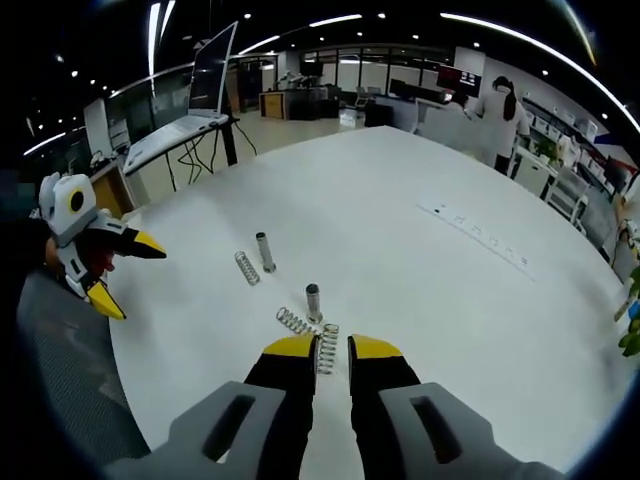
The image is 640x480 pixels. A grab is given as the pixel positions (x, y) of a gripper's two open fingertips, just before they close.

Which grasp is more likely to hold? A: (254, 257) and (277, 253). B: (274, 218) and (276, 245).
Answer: A

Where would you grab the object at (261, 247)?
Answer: [[243, 255], [288, 253]]

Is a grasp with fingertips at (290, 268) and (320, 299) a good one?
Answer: No

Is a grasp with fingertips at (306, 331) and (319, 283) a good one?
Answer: Yes

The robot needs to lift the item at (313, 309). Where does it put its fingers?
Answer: [[300, 312], [325, 298]]

